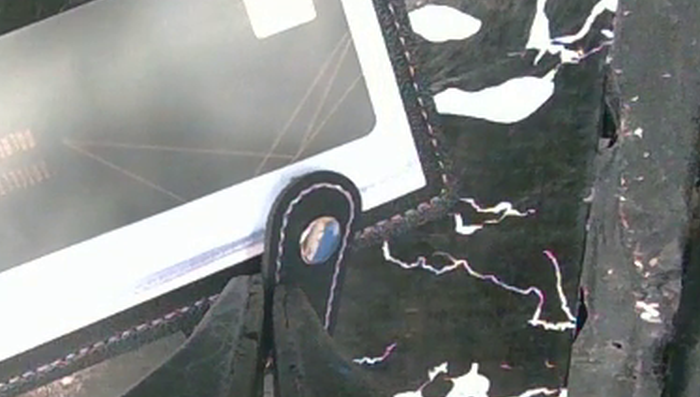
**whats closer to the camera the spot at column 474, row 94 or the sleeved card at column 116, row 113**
sleeved card at column 116, row 113

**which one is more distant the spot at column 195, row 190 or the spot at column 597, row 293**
spot at column 597, row 293

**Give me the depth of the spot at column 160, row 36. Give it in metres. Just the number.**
0.134

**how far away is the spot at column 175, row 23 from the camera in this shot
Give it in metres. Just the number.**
0.134

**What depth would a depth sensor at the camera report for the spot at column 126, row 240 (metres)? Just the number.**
0.143

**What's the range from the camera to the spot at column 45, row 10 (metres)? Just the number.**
0.128

